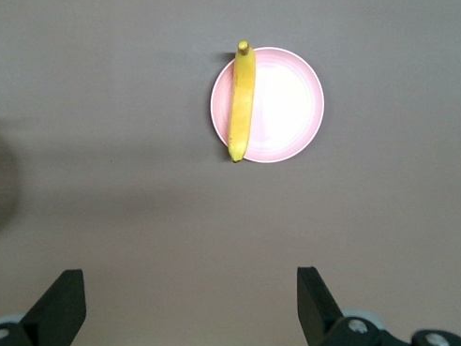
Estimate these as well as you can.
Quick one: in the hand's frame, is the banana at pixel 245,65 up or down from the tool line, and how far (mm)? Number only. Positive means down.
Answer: -132
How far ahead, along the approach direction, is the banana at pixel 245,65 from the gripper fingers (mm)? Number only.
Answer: 422
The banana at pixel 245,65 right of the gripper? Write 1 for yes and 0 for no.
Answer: 1
